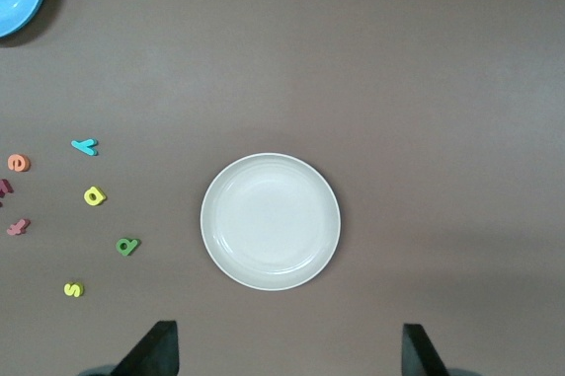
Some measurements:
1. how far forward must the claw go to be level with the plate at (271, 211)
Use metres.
0.397 metres.
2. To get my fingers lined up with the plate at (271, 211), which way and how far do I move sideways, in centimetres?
Left 5.5 centimetres.
